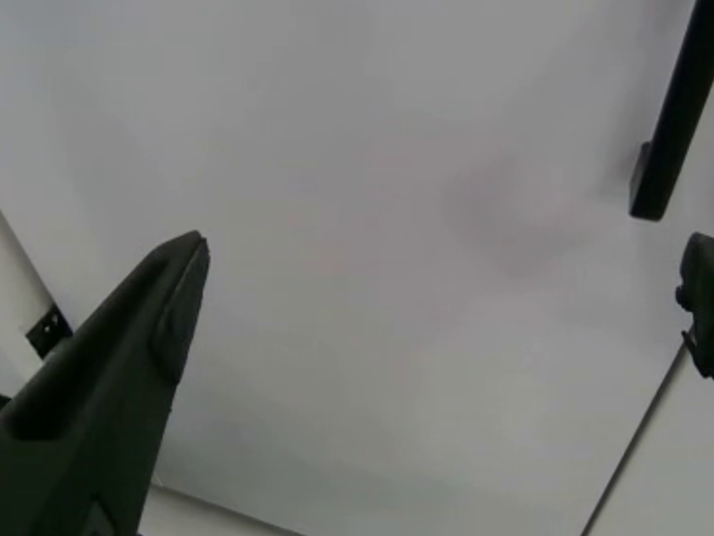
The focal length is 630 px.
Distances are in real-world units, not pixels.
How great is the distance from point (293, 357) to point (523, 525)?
0.203 m

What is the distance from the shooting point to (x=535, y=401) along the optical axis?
0.333m

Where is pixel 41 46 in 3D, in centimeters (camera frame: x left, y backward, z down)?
(14.3, -29.3, -10.0)

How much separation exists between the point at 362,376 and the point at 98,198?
0.180 meters

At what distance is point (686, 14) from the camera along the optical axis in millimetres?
183

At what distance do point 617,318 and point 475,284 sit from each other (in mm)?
66

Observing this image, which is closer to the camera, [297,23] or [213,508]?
[297,23]

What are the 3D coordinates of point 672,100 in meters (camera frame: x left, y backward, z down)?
(-0.096, -0.184, -0.051)

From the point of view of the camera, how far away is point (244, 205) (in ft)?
1.037

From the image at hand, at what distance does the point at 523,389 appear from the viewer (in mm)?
330

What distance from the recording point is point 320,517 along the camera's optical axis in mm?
549

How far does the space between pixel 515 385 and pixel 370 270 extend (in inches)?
3.99

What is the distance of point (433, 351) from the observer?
0.336 metres

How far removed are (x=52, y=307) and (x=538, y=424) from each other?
366 mm

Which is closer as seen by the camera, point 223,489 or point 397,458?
point 397,458

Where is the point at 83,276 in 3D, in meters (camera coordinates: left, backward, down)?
(0.178, -0.420, 0.006)

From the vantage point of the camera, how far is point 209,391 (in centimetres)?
46.6

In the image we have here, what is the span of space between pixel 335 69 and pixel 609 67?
3.99 inches

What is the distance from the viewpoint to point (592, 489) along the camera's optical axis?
1.212 feet

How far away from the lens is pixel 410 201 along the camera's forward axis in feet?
0.897

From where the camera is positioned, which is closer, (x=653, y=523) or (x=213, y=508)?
(x=653, y=523)

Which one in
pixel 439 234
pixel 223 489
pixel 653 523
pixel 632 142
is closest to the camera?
pixel 632 142

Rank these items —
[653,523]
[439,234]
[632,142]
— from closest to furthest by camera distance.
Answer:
1. [632,142]
2. [439,234]
3. [653,523]
